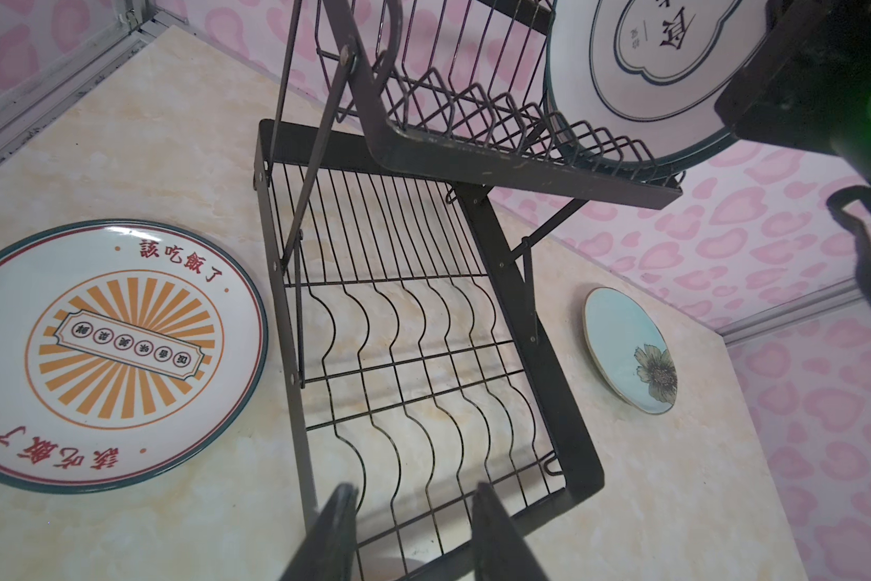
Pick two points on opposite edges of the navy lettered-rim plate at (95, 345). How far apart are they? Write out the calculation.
Actual span ≈ 19.7 cm
Edges: (94, 220), (94, 491)
Apparent span = 491 − 220 = 271 px
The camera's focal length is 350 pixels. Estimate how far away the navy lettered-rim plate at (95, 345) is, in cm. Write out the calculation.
Distance from the camera = focal length × actual span / apparent span = 350 × 19.7 / 271 = 25.4 cm
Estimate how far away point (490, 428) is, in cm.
39.1
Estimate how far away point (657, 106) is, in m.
0.259
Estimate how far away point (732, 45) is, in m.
0.222
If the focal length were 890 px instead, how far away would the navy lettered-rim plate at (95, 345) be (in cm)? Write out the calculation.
Distance from the camera = focal length × actual span / apparent span = 890 × 19.7 / 271 = 64.7 cm
